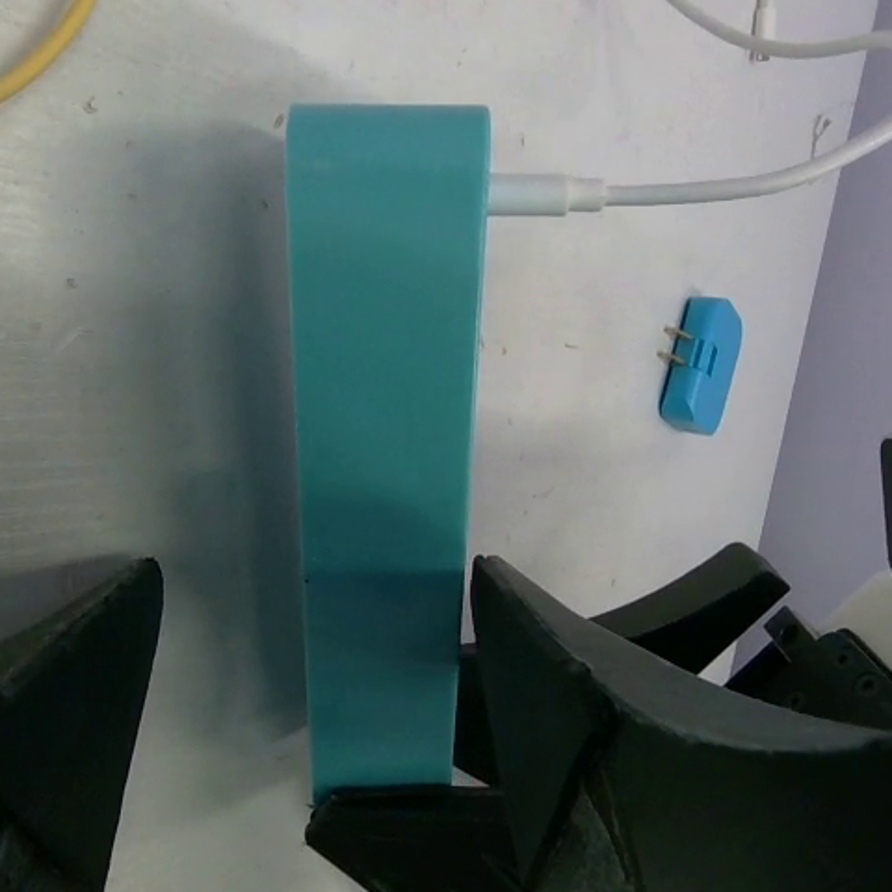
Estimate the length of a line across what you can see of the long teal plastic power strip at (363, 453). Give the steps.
Actual span ≈ 2.9 cm
Edge pixels: (300, 453), (471, 453)
Apparent span = 471 − 300 = 171 px
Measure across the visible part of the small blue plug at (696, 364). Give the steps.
Actual span ≈ 6.6 cm
Edge pixels: (681, 430), (712, 298)
Apparent span = √((712 − 681)² + (430 − 298)²) = 136 px
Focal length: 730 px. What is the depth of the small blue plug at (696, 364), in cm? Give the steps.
Distance from the camera = focal length × actual span / apparent span = 730 × 6.6 / 136 = 35.4 cm
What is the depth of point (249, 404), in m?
0.167
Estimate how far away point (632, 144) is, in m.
0.284
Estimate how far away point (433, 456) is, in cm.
12.4
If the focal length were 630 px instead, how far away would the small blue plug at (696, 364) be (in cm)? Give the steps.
Distance from the camera = focal length × actual span / apparent span = 630 × 6.6 / 136 = 30.6 cm
